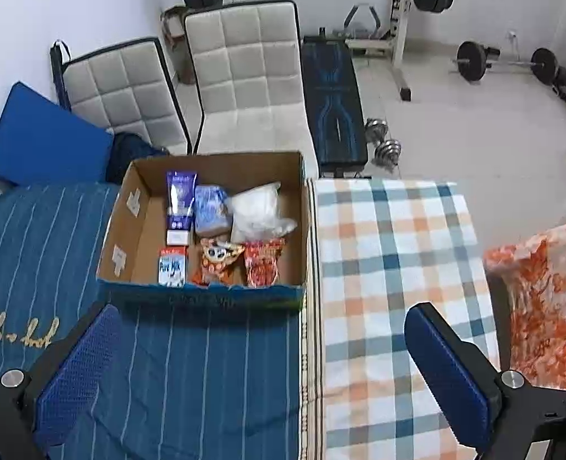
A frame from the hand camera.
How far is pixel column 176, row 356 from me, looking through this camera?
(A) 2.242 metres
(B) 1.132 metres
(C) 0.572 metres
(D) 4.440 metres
(C) 0.572 metres
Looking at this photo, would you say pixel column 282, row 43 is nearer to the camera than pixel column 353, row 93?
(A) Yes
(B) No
(A) Yes
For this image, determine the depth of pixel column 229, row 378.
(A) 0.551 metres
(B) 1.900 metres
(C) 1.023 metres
(A) 0.551 metres
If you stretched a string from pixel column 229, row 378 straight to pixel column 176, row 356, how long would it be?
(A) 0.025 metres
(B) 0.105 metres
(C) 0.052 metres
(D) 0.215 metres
(B) 0.105 metres
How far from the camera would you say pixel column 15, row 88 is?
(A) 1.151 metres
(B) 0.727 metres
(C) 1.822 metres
(B) 0.727 metres
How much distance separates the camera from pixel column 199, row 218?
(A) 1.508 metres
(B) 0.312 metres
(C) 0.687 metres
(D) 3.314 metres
(C) 0.687 metres
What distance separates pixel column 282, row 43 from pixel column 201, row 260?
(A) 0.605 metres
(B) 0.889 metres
(B) 0.889 metres
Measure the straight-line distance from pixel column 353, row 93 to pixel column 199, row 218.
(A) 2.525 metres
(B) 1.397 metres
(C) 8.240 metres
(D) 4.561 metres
(B) 1.397 metres
